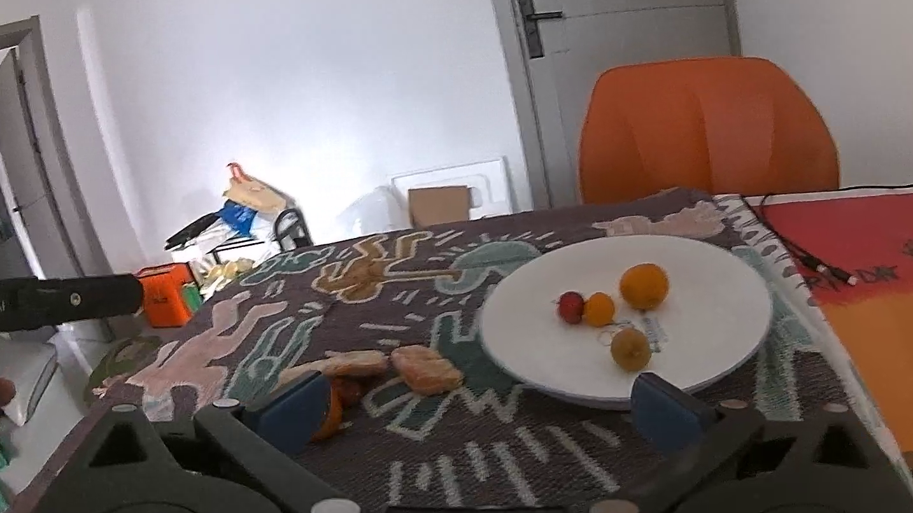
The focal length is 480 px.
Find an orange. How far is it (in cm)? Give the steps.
Location: (642, 284)
Endpoints: (628, 302), (662, 268)
Apparent size = sqrt((662 - 628)^2 + (302 - 268)^2) = 48 px
Real size ≈ 3.7 cm
Distance = focal length * real size / apparent size = 480 * 3.7 / 48 = 37.0 cm
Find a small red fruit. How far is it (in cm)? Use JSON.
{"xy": [571, 304], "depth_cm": 35.4}
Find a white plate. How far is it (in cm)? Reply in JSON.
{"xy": [712, 322], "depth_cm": 30.8}
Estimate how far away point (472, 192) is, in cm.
185.6
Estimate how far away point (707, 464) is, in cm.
6.4
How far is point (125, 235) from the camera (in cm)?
226.0
